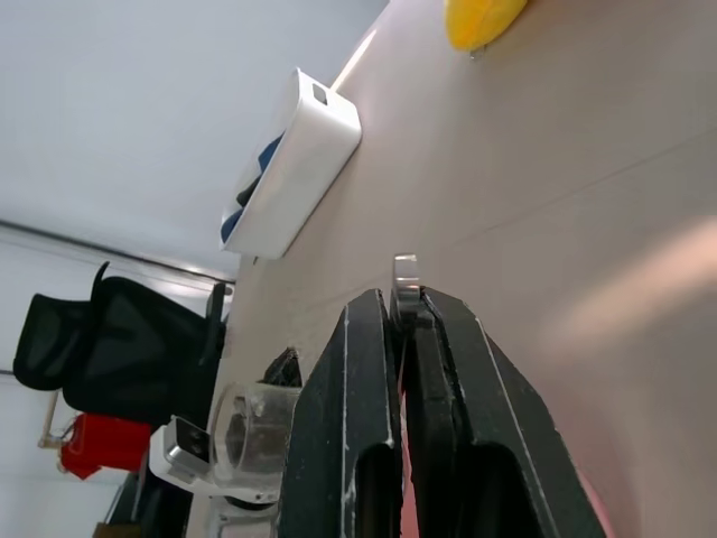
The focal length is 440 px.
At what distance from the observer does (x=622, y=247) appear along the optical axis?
0.192m

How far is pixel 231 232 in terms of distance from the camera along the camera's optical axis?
1.963ft

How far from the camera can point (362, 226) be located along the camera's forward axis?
17.23 inches

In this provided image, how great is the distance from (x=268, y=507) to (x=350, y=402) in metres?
0.388

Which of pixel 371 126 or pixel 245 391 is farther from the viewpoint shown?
pixel 371 126

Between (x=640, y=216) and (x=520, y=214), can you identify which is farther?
(x=520, y=214)

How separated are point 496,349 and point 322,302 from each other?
1.333ft

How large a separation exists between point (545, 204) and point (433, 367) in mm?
197

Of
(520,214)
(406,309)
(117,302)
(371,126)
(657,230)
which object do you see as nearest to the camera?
(406,309)

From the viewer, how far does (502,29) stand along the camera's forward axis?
0.301 m

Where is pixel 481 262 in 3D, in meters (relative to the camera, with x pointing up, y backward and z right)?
(0.004, -0.269, 0.078)

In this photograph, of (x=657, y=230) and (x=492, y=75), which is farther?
(x=492, y=75)

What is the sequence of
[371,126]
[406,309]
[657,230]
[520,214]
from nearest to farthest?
[406,309]
[657,230]
[520,214]
[371,126]

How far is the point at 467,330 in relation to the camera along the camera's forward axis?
0.074m

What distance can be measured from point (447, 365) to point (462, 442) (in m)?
0.013

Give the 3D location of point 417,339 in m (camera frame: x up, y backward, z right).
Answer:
(-0.012, -0.074, 0.011)

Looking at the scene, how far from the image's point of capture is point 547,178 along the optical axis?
23.9cm

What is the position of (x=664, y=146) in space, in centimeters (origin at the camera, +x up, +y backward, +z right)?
(5.2, -18.7, 13.3)

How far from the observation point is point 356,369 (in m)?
0.067

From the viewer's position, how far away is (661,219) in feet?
0.592

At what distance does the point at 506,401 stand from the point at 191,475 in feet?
1.079

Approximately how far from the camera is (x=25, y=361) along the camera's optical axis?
1.157 meters
